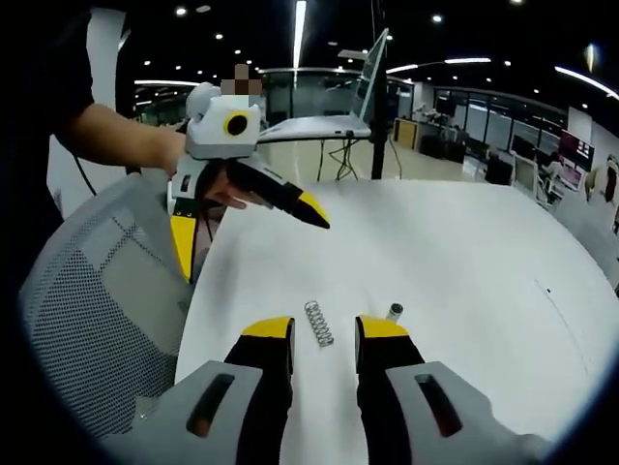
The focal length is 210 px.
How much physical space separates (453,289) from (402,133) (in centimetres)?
546.2

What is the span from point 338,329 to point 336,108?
18.765 feet

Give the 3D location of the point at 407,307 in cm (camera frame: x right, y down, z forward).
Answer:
(10.8, 9.5, 21.7)

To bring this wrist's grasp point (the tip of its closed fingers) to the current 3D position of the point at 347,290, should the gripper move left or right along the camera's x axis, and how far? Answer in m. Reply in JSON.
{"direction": "right", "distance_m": 0.033}

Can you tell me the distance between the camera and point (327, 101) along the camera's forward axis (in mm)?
4770

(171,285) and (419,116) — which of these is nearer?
(171,285)

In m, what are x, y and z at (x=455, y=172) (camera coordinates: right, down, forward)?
(2.823, -1.133, 3.434)

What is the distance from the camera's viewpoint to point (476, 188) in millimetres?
568

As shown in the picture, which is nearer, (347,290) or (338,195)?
(347,290)

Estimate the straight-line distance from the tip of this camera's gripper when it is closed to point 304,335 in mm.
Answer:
85

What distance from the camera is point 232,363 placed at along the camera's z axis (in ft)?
0.20

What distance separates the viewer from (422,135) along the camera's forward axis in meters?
4.17

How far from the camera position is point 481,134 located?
12.245ft

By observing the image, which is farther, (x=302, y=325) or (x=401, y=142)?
(x=401, y=142)

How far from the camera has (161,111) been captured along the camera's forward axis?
149.79 inches

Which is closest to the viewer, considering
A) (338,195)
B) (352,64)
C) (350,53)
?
(338,195)

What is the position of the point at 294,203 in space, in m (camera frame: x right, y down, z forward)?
(-0.025, -0.025, 0.215)

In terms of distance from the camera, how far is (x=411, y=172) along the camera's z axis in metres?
3.13

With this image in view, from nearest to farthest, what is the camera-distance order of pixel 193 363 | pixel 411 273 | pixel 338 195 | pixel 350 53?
pixel 193 363 < pixel 411 273 < pixel 338 195 < pixel 350 53

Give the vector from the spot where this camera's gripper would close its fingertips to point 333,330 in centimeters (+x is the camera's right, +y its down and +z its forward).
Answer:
(1.2, 4.6, 7.1)

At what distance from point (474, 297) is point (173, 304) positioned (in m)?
0.40

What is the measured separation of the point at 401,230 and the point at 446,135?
16.934 ft

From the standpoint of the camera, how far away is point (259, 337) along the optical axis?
82mm

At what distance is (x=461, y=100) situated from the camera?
386.6 centimetres

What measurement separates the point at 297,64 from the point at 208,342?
6.09 meters

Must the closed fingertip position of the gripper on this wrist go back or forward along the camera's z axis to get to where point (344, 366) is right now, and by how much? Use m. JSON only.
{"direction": "forward", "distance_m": 0.036}

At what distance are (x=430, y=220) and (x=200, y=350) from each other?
0.45 meters
